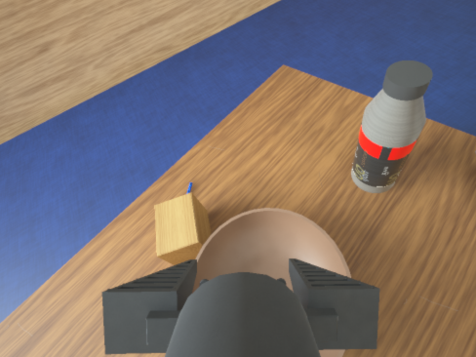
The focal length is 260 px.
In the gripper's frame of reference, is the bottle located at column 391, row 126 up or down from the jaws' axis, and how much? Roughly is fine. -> 94 mm up in the wrist view.
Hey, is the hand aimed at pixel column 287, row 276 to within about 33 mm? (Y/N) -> N
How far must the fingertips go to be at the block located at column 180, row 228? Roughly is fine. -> That's about 107 mm.
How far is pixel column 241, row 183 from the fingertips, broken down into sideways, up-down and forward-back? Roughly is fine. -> Looks like 2 mm to the left, 22 mm up and 165 mm forward.
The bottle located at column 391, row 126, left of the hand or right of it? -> From what I can see, right.
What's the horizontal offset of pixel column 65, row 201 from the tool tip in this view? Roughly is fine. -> Around 261 mm to the left.
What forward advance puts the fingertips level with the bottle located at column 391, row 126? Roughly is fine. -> It's 39 mm.
